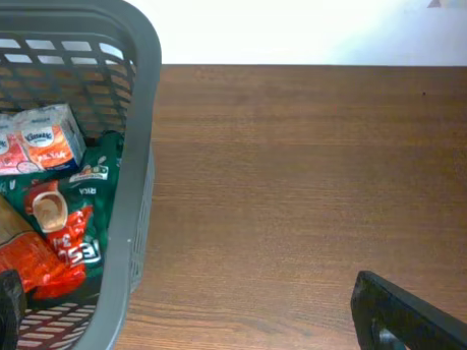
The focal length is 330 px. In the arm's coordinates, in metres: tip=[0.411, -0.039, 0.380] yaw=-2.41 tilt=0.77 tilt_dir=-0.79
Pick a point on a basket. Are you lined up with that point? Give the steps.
Basket: pixel (21, 51)
Spot straight below the gripper: (202, 285)
Error right in the image ≈ -0.178 m
Error up in the image ≈ 0.218 m
Image right, in the arm's axes = (cos(yaw), sin(yaw)) = (cos(-2.41), sin(-2.41)) = (-0.744, -0.668)
Image up, in the arm's axes = (-sin(yaw), cos(yaw)) = (0.668, -0.744)
Move = error right × image right + error up × image up = -0.178 × (-0.744, -0.668) + 0.218 × (0.668, -0.744) = (0.278, -0.043) m
Goal = tip + move = (0.411, -0.039) + (0.278, -0.043) = (0.689, -0.082) m
Distance to move = √(0.278² + (-0.043)²) = 0.281 m
Lined up (within 0.02 m)? 0.281 ≥ 0.02, so no
